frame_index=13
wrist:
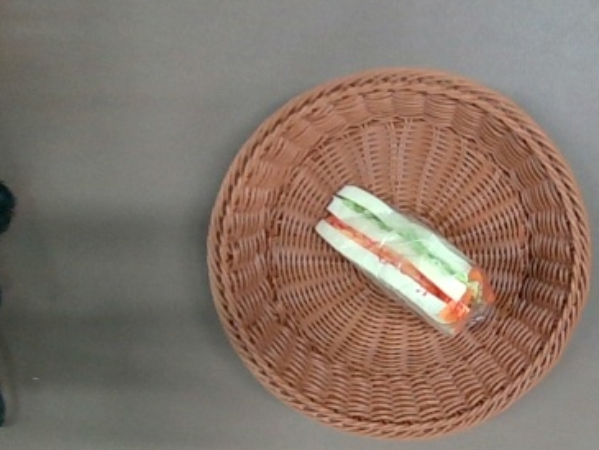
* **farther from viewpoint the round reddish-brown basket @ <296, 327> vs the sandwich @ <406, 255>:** round reddish-brown basket
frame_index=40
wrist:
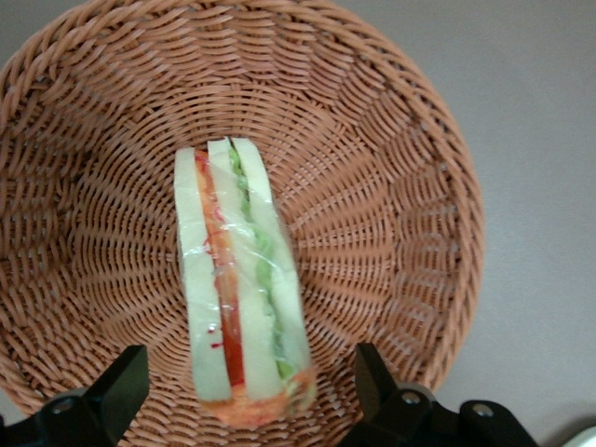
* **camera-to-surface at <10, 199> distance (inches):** 8.0
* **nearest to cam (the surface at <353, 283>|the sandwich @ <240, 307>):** sandwich @ <240, 307>
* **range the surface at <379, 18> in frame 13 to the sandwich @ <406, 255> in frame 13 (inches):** 7.6
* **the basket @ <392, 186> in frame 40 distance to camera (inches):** 9.2
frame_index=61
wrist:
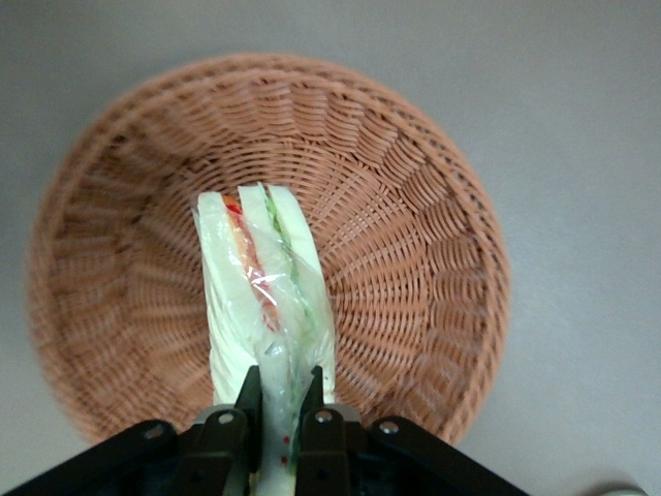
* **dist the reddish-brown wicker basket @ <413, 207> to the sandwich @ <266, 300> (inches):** 5.4
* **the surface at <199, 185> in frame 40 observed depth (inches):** 7.1
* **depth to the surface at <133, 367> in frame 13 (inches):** 23.0
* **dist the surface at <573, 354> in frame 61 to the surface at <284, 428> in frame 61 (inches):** 9.8
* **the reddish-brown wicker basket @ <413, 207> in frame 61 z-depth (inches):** 10.4
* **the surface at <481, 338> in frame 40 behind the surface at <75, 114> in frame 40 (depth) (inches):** 2.3
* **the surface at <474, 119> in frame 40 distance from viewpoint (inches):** 9.4
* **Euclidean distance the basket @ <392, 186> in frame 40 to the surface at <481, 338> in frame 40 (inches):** 5.3
